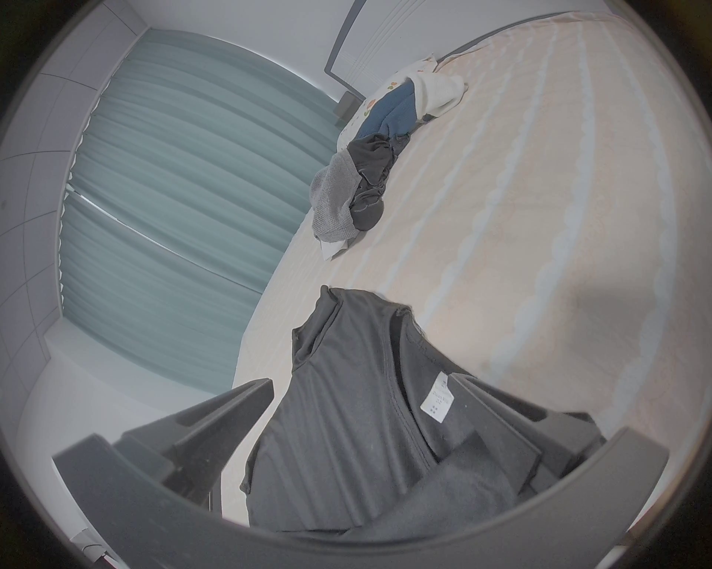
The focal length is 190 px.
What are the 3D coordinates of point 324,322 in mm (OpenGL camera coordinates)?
(-50, -61, -303)

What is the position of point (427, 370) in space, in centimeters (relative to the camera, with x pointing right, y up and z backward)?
(5.8, -7.0, -14.2)

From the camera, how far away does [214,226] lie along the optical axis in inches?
49.09

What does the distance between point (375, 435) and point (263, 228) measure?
1.561 metres

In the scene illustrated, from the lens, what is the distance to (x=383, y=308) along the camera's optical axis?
0.199 m

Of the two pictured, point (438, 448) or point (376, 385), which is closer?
point (438, 448)

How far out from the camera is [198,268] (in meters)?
1.311

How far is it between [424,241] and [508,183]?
0.109m

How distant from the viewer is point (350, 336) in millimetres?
236

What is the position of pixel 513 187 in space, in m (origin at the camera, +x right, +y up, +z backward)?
(0.148, 0.090, -0.136)

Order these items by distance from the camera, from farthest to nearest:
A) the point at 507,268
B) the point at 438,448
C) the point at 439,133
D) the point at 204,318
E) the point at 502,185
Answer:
the point at 204,318
the point at 439,133
the point at 502,185
the point at 507,268
the point at 438,448

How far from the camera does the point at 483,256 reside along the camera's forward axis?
5.66 inches

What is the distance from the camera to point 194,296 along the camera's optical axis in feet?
4.524

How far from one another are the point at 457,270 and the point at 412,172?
230 millimetres

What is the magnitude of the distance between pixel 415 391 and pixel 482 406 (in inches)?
3.44

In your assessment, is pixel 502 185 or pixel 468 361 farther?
pixel 502 185

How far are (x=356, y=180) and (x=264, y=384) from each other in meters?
0.373

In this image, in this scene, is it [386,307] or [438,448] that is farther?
[386,307]

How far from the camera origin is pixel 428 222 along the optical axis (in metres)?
0.218

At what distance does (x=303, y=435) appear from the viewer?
223mm

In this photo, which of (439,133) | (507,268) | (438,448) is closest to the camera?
(438,448)

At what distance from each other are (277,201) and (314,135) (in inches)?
23.58

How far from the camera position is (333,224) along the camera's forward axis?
0.315 metres
